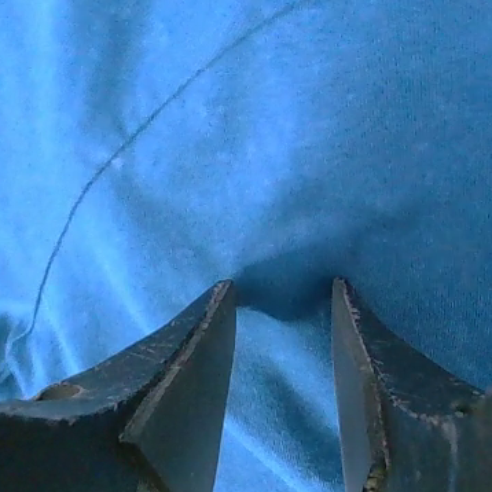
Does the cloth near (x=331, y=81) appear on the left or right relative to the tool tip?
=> right
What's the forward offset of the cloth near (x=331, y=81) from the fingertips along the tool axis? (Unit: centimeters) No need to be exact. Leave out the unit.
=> 2
